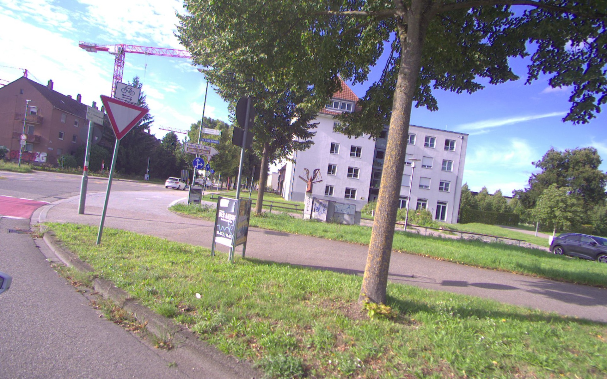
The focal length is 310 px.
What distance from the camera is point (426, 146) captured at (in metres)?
42.3

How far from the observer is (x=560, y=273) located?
28.3 feet

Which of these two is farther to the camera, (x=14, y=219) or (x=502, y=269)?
(x=502, y=269)

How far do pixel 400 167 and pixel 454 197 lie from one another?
4292 cm

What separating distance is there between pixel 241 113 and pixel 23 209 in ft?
28.0

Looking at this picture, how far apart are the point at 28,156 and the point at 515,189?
89.2 metres

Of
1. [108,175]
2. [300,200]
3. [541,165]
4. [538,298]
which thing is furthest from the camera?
[541,165]

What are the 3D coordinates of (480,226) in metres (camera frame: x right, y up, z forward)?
(22.48, -3.56, 39.92)

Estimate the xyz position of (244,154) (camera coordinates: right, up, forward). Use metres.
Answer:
(-1.16, 0.80, 5.96)

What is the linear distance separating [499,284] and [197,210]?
12033mm

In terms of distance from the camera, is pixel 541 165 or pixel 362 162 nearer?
pixel 362 162

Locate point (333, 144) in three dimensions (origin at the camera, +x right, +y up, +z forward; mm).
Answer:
(4018, 7307, 44594)

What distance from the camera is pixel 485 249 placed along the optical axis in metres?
12.9

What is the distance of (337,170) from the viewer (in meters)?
41.1

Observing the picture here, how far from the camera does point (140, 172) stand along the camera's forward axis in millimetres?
58959

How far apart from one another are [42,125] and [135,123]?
186 feet

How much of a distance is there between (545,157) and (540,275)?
7032 centimetres

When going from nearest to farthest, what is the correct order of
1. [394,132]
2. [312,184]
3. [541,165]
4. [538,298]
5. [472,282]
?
[394,132] < [538,298] < [472,282] < [312,184] < [541,165]

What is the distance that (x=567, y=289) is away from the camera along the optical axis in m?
7.51

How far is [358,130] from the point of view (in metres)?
7.54

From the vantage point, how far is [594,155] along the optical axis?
58.8 meters

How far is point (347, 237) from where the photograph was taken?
1127 centimetres
